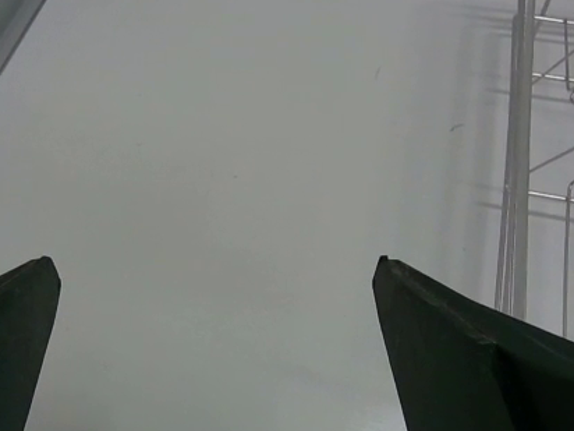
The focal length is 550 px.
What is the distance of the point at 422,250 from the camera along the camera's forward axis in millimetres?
407

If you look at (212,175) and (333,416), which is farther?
(212,175)

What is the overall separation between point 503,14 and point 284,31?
198mm

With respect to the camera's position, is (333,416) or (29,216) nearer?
(333,416)

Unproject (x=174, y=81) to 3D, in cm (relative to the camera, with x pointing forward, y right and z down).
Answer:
(48.3, -10.1, -12.1)

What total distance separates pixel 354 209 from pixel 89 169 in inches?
8.65

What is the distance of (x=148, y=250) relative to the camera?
1.347 ft

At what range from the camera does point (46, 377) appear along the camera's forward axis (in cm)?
36.9

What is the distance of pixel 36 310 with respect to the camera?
128 mm

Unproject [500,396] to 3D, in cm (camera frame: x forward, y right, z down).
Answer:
(8.2, 3.1, 2.6)

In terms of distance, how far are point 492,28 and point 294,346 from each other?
336mm

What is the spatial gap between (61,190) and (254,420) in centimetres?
23.9

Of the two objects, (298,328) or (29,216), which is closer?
(298,328)

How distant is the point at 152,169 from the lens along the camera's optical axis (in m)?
0.443

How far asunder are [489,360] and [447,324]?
0.016 meters

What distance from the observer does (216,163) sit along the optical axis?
0.443 meters

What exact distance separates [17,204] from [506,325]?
423mm

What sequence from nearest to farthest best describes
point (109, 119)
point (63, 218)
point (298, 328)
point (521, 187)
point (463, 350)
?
point (463, 350) → point (521, 187) → point (298, 328) → point (63, 218) → point (109, 119)

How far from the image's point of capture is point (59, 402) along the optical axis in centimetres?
36.2

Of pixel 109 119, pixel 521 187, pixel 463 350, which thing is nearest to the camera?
pixel 463 350

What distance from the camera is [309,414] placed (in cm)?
35.8

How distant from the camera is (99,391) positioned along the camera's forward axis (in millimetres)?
365

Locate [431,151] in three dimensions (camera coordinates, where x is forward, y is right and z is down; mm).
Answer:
(445, 114, -51)
